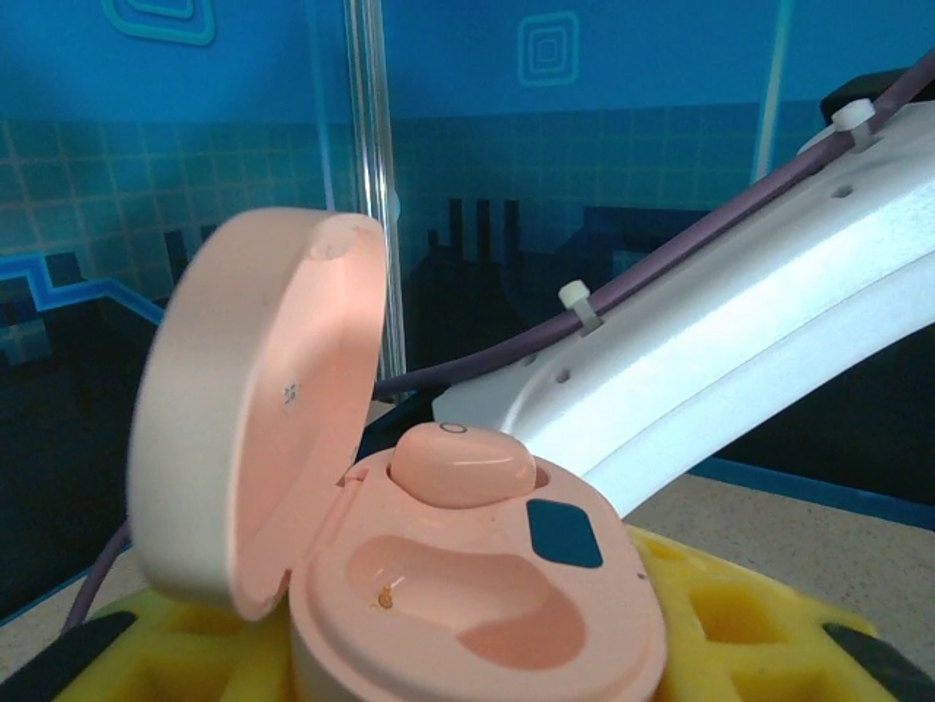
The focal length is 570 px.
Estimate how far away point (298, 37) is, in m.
0.686
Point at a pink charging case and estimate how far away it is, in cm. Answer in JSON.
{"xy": [517, 598], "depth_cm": 6.1}
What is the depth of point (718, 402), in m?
0.163
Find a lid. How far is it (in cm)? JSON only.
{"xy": [257, 386], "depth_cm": 5.0}
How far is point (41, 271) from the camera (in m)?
0.491
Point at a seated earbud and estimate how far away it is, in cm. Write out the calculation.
Pixel: (453, 467)
Edges: (390, 465), (535, 465)
Size in pixels = 535 - 390 = 145 px
Actual size ≈ 2.0 cm
Distance from the camera = focal length × actual size / size in pixels = 570 × 2.0 / 145 = 7.9 cm
